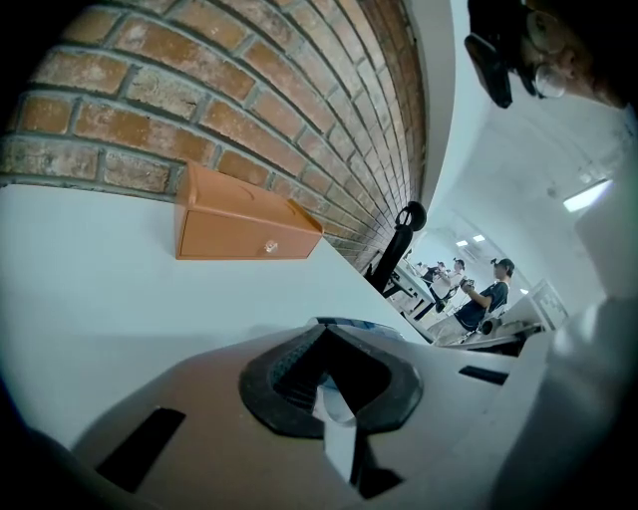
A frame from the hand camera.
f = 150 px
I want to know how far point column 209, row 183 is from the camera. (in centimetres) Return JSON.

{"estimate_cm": 16.8}

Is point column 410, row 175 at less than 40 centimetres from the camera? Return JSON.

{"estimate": false}

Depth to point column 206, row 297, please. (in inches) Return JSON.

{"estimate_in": 5.1}

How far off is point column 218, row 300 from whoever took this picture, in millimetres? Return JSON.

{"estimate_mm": 135}

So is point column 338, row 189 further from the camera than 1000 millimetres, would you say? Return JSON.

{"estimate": false}

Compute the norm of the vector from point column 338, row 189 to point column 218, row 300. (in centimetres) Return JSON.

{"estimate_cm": 45.0}

